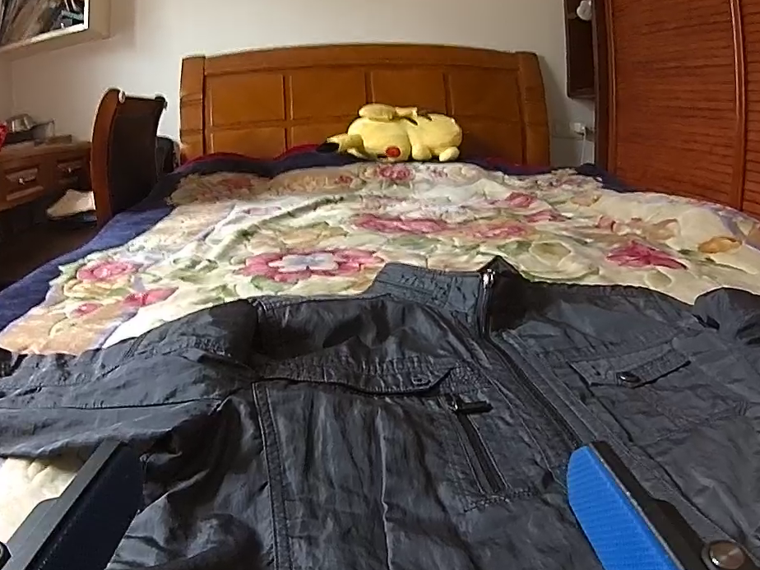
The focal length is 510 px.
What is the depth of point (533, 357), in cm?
41.8
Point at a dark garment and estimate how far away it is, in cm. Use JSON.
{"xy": [358, 501], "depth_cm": 25.6}
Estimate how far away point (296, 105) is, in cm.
180.5
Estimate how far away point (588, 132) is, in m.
1.95
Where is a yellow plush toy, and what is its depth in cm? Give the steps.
Pixel: (386, 133)
Edges: (349, 128), (461, 140)
Size in pixels = sqrt((461 - 349)^2 + (140 - 128)^2) = 113 px
Real size: about 38.9 cm
Depth = focal length * real size / size in pixels = 510 * 38.9 / 113 = 175.6 cm
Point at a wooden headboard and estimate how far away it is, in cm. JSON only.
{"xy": [257, 104], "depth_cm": 179.4}
